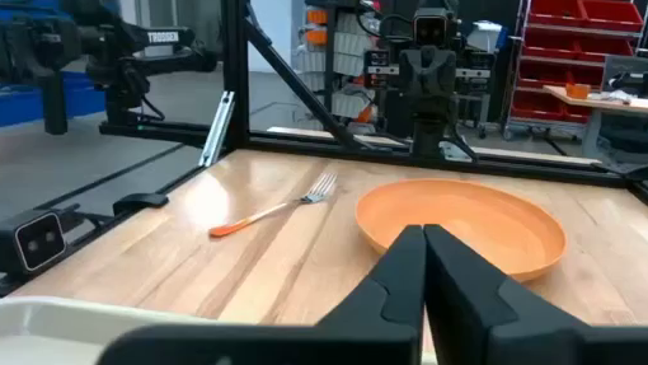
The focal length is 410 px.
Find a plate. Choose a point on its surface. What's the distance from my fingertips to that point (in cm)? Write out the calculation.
Where the fingertips would meet: at (418, 240), depth ≈ 10.9 cm
Plate: at (461, 225), depth ≈ 52.3 cm
Ahead = object depth − fingertip depth = 52.3 − 10.9 = 41.4 cm
Right of the fingertips ≈ 9.6 cm
Down from the fingertips ≈ 5.2 cm
Total distance = √(ahead² + right² + down²) = √(41.4² + 9.6² + 5.2²) = 42.8 cm
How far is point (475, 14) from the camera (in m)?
3.737
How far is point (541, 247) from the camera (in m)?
0.466
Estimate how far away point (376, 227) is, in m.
0.498
